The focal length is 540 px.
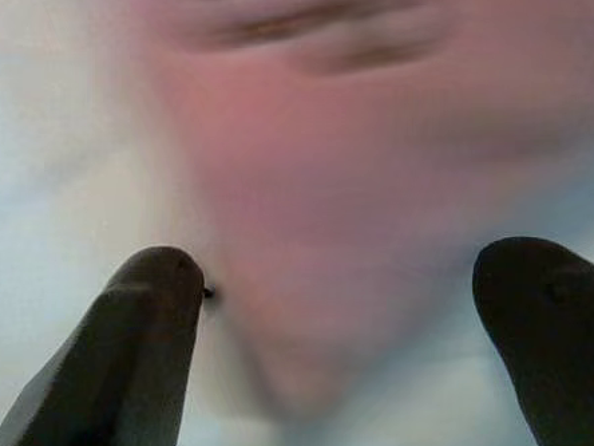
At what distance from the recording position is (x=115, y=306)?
7.3cm

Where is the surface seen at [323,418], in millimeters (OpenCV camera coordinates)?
(7, 49, 135)

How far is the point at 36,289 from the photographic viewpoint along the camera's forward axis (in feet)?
0.507

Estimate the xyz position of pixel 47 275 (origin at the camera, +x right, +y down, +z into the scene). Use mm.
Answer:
(-72, 15, 155)

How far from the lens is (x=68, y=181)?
16.6cm

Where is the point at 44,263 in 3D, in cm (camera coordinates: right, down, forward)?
(-7.3, 1.2, 15.7)

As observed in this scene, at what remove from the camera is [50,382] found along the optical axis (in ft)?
0.200

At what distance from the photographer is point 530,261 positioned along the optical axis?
0.282 feet

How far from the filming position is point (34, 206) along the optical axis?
0.165 metres

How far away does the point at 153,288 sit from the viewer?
0.078 m

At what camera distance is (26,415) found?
0.059 meters

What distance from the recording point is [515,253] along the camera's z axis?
9.1 centimetres
